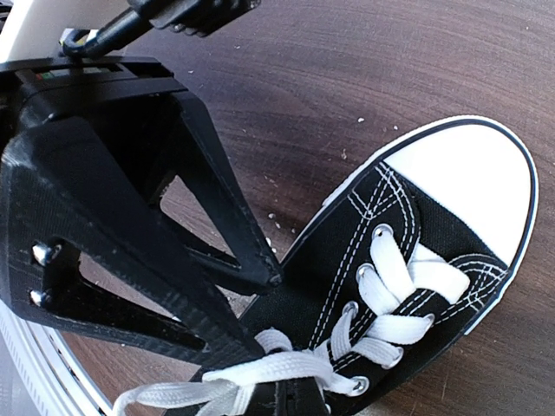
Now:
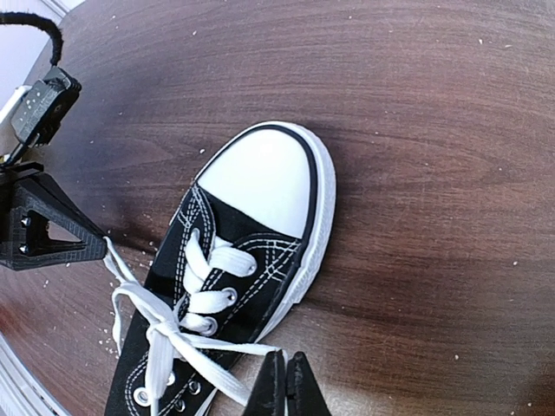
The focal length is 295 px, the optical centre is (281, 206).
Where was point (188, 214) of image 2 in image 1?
[372, 202]
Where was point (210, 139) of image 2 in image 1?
[372, 108]
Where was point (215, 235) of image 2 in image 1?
[418, 242]
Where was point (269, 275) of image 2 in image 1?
[468, 302]
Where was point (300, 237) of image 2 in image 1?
[509, 265]
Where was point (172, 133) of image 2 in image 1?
[317, 86]
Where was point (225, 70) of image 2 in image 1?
[391, 35]
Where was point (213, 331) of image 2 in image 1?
[396, 363]
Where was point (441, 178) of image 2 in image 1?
out of view
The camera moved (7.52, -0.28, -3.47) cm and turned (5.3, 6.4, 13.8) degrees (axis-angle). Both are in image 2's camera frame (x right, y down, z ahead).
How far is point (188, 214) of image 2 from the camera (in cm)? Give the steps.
Match in image 1: (372, 202)
Lens distortion: small
Corrected for the turn = (372, 202) rotated by (-5.3, -6.4, -13.8) degrees = (337, 212)
Disparity in x = 337 − 188 = 149 px
Pixels from centre = 337 − 281 = 56 px
Depth = (focal length × move right − pixels from centre × move ahead) / disparity = (295 × 7.52 − 56 × (-3.47)) / 149 = (2218.4 − (-194.32)) / 149 = 2412.72 / 149 = 16.2 cm
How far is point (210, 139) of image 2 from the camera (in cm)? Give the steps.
Match in image 1: (372, 108)
Lens distortion: too large to triangulate
Depth ≈ 21.0 cm
